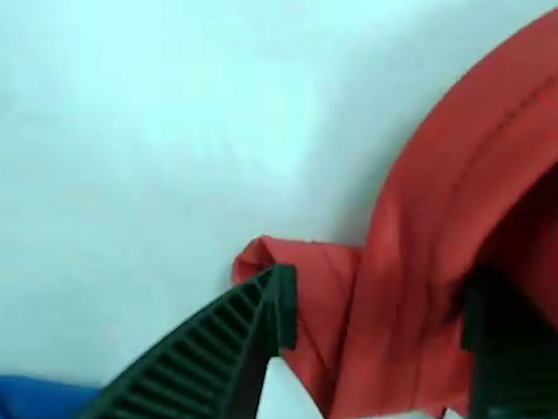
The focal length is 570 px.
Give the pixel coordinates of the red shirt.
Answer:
(527,127)

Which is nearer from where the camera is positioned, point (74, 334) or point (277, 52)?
point (277, 52)

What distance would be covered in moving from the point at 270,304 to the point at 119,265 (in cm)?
5.5

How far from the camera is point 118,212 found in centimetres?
15.3

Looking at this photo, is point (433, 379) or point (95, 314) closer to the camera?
point (433, 379)

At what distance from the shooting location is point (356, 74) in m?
0.133

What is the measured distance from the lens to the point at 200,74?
14.0cm

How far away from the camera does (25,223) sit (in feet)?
0.520

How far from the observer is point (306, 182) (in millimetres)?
141

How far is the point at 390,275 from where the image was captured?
0.431 ft

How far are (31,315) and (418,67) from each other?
12.3 cm

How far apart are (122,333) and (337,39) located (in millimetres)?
97

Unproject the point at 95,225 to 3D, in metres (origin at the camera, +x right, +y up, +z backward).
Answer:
(-0.048, -0.004, -0.155)

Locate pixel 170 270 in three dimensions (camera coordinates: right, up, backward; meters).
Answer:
(-0.029, -0.016, -0.154)

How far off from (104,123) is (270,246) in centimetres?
5.2

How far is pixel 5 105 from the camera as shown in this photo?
5.98 inches

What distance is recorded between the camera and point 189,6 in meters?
0.137

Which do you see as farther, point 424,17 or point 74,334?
point 74,334
